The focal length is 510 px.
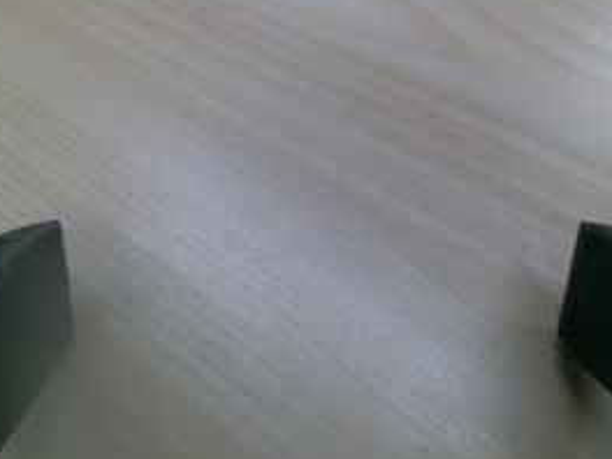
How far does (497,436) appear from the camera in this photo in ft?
0.32

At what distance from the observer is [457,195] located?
0.388 feet

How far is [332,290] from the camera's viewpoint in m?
0.10

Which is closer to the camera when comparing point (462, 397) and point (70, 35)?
point (462, 397)

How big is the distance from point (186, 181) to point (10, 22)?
0.07 meters

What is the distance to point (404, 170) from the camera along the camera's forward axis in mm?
120

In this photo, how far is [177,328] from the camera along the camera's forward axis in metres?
0.10

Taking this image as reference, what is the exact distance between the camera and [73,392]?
3.65 inches

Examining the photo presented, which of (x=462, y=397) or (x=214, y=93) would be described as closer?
(x=462, y=397)

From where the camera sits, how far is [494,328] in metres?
0.10

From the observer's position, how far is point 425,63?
0.14 metres

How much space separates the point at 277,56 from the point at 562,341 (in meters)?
0.09

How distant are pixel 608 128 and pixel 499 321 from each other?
2.40 inches

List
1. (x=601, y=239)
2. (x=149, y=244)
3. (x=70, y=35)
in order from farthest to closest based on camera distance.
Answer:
(x=70, y=35), (x=149, y=244), (x=601, y=239)

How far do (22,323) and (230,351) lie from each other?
40 millimetres

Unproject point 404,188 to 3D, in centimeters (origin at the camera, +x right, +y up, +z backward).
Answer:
(2.2, 0.9, -11.8)

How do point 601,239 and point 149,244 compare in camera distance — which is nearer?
point 601,239

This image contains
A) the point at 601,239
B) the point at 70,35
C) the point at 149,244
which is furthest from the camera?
the point at 70,35

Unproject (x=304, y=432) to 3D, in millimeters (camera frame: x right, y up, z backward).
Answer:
(0, -37, -93)

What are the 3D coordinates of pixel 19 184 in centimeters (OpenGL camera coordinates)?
(-6.5, 1.0, -11.0)

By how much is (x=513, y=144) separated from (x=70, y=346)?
0.11 metres

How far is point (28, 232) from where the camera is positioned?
75 mm
